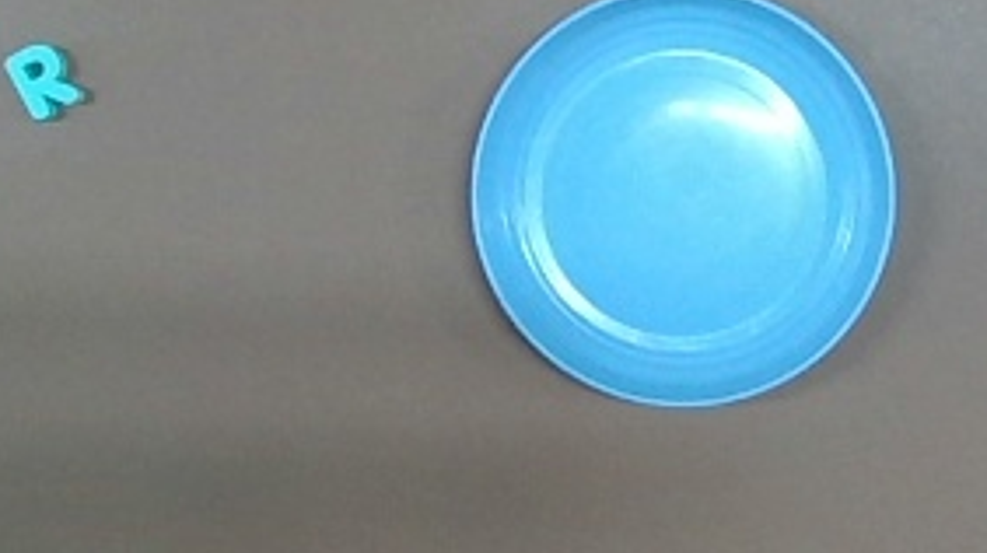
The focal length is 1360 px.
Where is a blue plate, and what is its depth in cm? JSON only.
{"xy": [687, 197], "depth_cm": 64.5}
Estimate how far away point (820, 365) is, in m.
0.656
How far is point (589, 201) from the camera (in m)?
0.645
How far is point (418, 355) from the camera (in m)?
0.658
